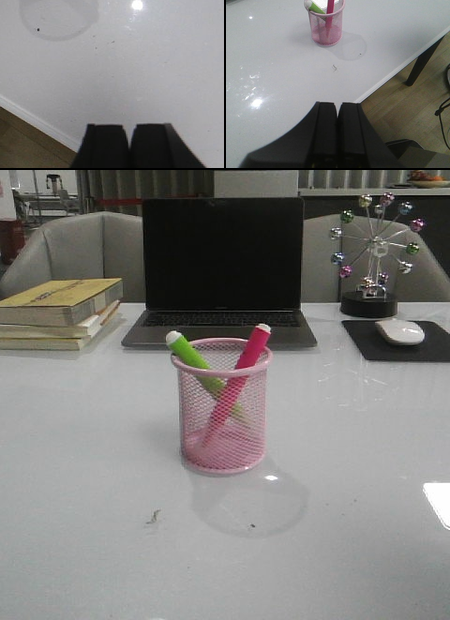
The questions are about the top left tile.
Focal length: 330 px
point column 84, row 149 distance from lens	101 millimeters
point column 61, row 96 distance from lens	362 millimeters
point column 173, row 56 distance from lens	377 millimeters
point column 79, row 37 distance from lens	385 millimeters
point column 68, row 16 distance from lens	395 millimeters
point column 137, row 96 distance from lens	361 millimeters
